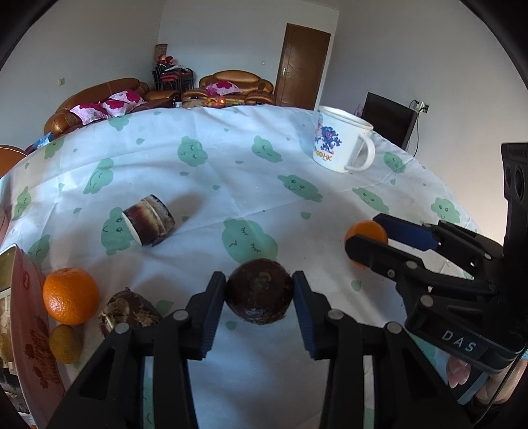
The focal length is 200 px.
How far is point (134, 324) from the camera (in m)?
0.089
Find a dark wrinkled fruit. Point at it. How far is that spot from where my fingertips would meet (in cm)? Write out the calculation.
Where the fingertips would meet: at (258, 278), depth ≈ 13.1 cm
Dark wrinkled fruit: at (259, 289), depth ≈ 10.7 cm
Forward = object depth − fingertip depth = 10.7 − 13.1 = -2.4 cm
Right of the fingertips ≈ 0.1 cm
Down from the fingertips ≈ 0.0 cm
Straight-line distance = √(forward² + right² + down²) = √((-2.4)² + 0.1² + 0.0²) = 2.4 cm
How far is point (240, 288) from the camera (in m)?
0.108
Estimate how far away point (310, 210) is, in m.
0.222
